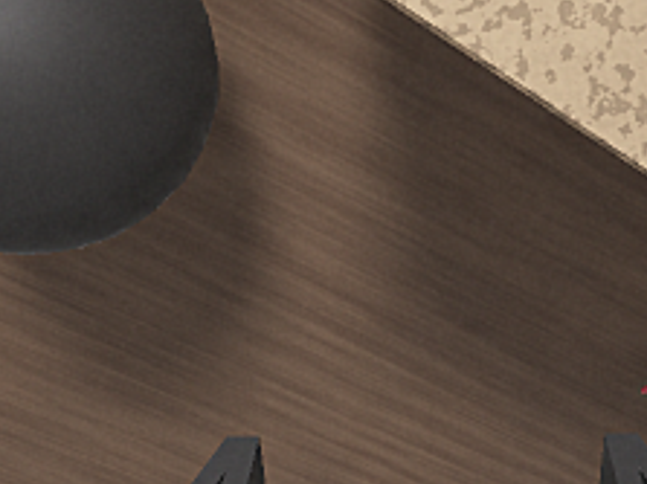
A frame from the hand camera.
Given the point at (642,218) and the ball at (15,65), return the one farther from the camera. the point at (642,218)
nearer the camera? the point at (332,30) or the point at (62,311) the point at (332,30)
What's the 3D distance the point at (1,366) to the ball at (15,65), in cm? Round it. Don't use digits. eleven centimetres
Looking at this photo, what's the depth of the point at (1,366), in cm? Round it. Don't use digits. twenty-two centimetres
